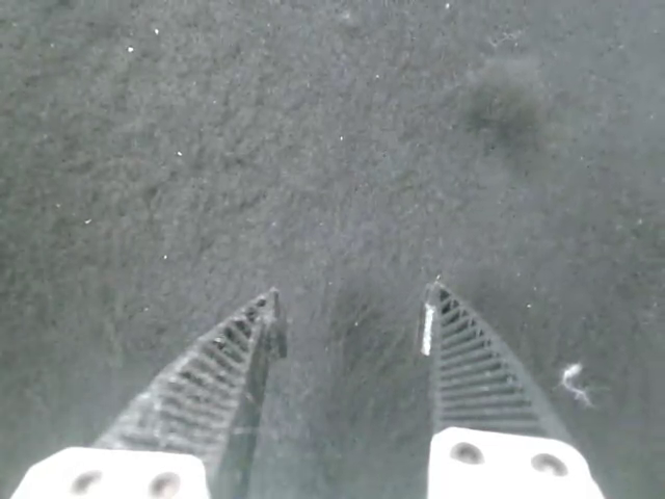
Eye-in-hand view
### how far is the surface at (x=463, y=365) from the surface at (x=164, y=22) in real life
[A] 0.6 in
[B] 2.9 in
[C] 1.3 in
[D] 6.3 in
D

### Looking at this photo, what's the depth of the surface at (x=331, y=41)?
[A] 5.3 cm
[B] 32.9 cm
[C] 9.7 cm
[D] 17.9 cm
D

